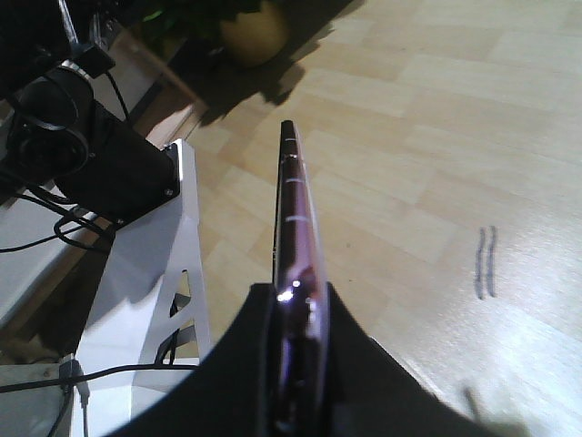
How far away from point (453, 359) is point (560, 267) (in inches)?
12.40

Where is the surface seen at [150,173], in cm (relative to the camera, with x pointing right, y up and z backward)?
(-16.6, 3.8, -52.6)

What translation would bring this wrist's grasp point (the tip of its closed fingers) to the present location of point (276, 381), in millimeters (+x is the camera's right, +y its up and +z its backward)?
(-3, -3, 34)

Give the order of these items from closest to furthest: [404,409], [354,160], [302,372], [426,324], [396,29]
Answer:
[404,409]
[302,372]
[426,324]
[354,160]
[396,29]

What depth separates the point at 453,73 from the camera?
1.415 meters

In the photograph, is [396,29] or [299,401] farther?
[396,29]

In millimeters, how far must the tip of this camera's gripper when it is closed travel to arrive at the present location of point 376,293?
1122

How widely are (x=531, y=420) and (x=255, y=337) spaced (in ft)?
3.411

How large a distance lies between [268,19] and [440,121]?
33.48 inches

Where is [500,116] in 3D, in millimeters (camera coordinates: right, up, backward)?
(578, 247, -1264)

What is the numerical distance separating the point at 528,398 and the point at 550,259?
0.307m

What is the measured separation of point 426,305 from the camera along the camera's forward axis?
44.15 inches

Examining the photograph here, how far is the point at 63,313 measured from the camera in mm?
1806

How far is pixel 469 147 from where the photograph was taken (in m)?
1.267

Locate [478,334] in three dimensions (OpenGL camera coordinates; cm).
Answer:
(42.3, -29.3, -103.4)

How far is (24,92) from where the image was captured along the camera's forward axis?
39.6 cm

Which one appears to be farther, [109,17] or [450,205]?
[450,205]

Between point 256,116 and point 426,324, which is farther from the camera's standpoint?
point 256,116

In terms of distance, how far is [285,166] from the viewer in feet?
0.469

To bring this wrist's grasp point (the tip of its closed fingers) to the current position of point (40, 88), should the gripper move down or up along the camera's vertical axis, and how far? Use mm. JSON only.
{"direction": "up", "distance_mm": 133}

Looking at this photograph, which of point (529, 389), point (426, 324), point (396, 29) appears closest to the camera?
point (529, 389)

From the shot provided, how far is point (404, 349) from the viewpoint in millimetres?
1101

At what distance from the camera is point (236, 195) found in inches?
64.95

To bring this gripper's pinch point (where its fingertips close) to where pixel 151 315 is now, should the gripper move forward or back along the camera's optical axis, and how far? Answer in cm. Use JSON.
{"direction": "forward", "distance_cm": 34.0}

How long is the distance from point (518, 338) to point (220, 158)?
1.215 metres

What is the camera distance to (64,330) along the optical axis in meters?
1.749

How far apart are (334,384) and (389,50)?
65.76 inches
